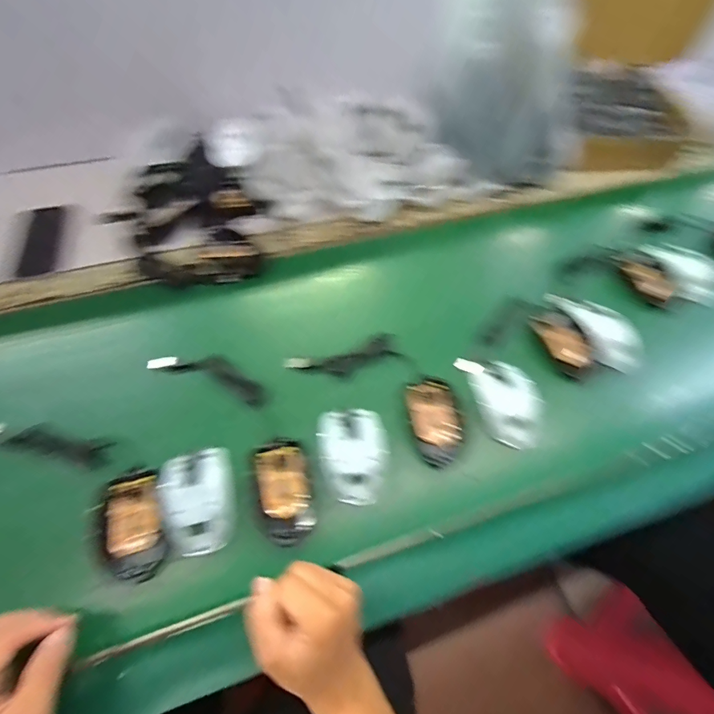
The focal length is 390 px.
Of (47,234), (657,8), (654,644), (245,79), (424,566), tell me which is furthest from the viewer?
(657,8)

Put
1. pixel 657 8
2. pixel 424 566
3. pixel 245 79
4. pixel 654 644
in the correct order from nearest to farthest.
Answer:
pixel 424 566
pixel 245 79
pixel 654 644
pixel 657 8

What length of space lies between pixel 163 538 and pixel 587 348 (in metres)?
0.523

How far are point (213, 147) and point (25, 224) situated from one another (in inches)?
11.60

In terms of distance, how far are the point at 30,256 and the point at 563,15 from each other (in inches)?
28.69

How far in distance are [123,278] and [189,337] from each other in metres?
0.118

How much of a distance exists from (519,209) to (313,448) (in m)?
0.502

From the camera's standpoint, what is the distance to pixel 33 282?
1.643 ft

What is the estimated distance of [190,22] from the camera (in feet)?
1.691

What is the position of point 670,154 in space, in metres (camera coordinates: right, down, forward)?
(0.575, -0.371, 0.715)

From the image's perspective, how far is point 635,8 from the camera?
1072 millimetres

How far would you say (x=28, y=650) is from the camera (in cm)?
28.8

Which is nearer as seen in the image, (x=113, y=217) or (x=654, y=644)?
(x=113, y=217)

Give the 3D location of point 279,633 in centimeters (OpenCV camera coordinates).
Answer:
(-5.7, 20.4, 28.8)

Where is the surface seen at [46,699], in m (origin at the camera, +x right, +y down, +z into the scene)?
(-0.223, 0.246, 0.280)

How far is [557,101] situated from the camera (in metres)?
0.535

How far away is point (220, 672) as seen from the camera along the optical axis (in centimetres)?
32.2

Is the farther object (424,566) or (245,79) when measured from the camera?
(245,79)

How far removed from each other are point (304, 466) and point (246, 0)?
0.676m

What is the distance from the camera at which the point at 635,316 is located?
55.1cm

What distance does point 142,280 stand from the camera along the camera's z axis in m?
0.527

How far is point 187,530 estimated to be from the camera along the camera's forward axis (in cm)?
36.6

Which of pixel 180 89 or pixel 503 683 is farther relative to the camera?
pixel 503 683
